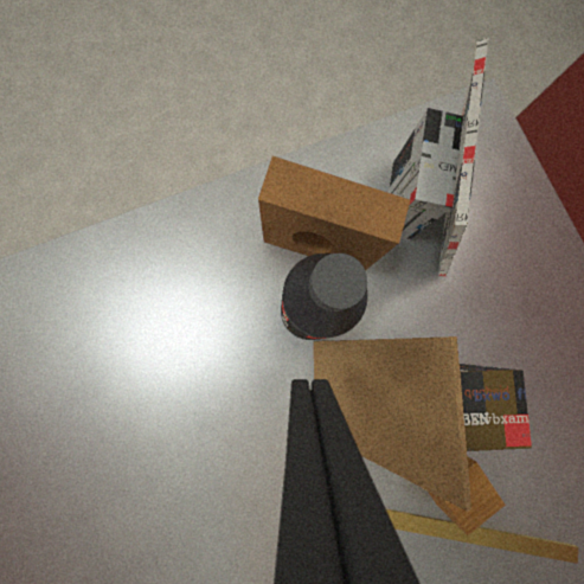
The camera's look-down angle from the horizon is 78 deg.
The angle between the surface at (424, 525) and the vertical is 89 deg.
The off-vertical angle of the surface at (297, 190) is 90 deg.
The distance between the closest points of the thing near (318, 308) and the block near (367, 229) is 1.0 inches.
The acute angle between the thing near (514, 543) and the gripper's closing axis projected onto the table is 12 deg.
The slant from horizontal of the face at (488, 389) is 0 deg.
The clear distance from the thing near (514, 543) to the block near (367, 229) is 8.9 inches.
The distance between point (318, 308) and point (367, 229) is 3.3 inches.
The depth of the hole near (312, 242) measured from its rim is 0.7 inches.
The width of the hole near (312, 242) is 1.6 inches.
